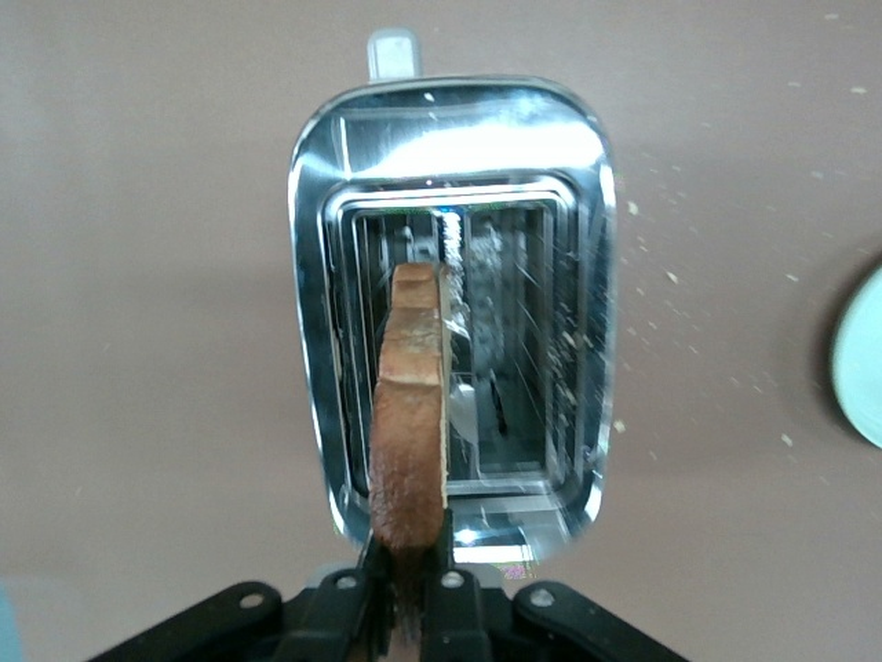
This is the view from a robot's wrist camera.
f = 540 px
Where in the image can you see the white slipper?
No white slipper visible.
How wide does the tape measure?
Not in frame.
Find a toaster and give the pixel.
(314, 276)
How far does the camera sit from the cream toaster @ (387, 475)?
No cream toaster visible.
